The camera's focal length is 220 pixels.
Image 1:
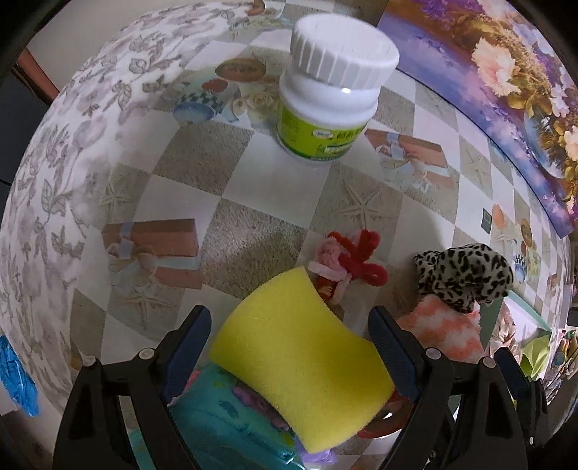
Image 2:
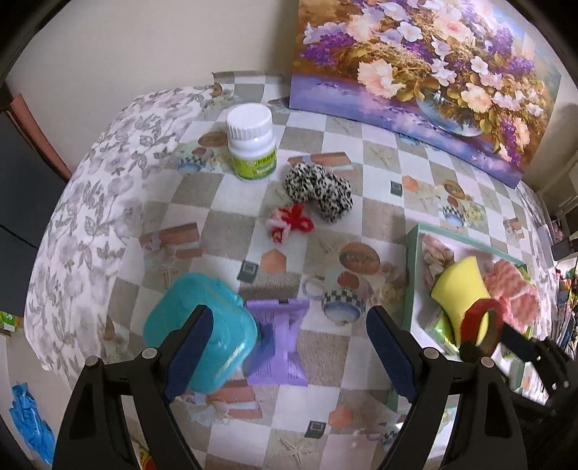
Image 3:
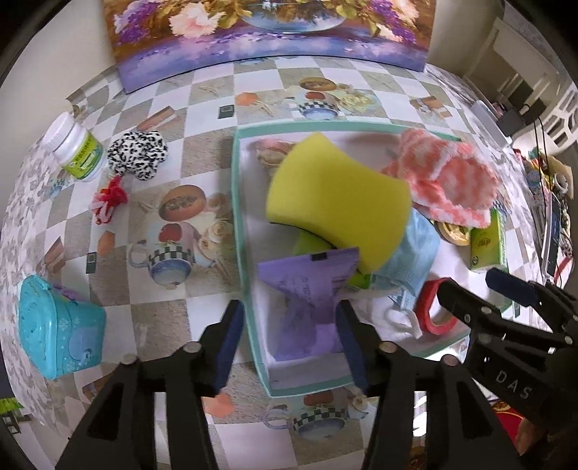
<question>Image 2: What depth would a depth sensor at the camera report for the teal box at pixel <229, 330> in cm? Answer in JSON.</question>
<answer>{"answer_cm": 14.8}</answer>
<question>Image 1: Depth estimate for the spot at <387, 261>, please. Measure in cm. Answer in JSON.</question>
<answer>{"answer_cm": 15.9}</answer>
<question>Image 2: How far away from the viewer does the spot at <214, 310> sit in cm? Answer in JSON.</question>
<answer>{"answer_cm": 15.2}</answer>
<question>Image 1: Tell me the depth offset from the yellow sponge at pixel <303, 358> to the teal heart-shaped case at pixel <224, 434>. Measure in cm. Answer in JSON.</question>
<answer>{"answer_cm": -4.3}</answer>
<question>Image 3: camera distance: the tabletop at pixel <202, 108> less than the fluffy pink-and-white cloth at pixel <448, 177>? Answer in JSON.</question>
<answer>{"answer": false}</answer>
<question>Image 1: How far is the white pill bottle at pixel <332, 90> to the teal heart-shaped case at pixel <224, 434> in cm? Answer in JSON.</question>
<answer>{"answer_cm": 15.4}</answer>
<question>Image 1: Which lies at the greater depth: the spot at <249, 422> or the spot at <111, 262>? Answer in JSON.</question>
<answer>{"answer": "spot at <111, 262>"}</answer>
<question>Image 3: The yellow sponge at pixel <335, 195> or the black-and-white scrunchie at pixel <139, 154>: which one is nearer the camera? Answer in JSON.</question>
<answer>{"answer": "yellow sponge"}</answer>
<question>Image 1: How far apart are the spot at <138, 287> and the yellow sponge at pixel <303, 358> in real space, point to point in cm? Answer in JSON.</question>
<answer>{"answer_cm": 13.2}</answer>
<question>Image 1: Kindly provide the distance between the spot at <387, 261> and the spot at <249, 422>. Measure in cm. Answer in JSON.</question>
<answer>{"answer_cm": 14.3}</answer>
